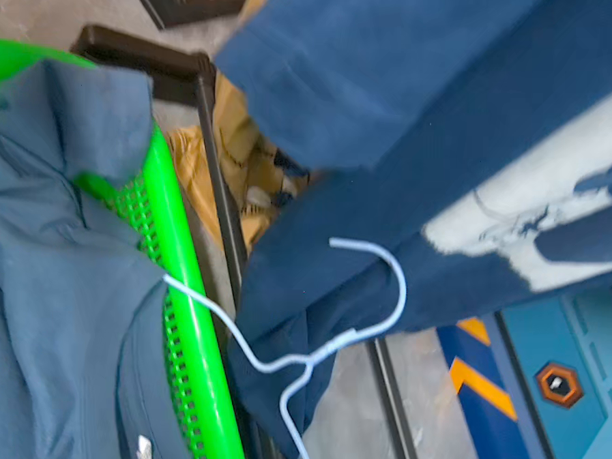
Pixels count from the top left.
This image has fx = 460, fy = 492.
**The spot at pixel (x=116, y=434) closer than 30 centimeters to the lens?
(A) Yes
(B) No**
A

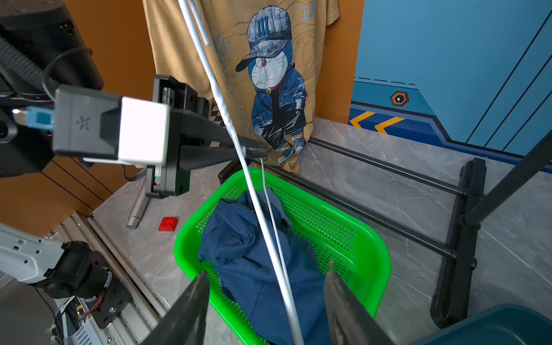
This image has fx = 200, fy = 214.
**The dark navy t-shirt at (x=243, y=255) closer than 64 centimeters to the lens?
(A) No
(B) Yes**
B

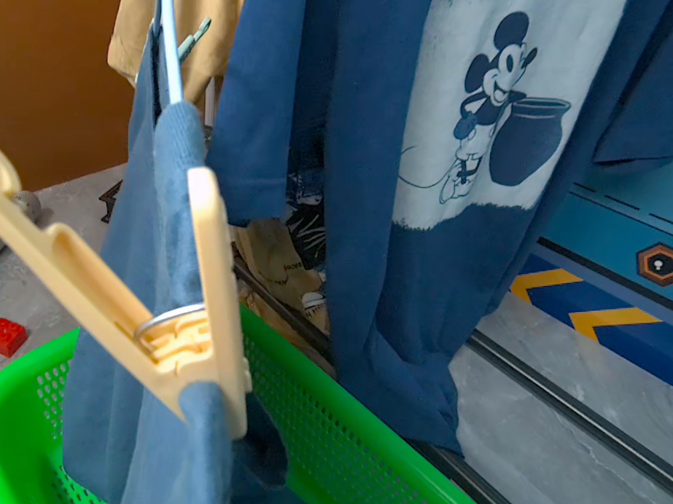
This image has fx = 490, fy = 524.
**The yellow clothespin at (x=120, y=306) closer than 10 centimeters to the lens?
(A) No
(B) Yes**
B

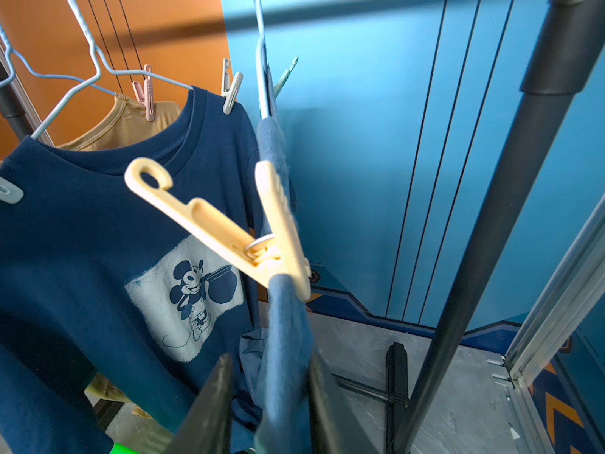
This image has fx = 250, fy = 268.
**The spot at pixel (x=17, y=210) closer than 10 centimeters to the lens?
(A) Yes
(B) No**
B

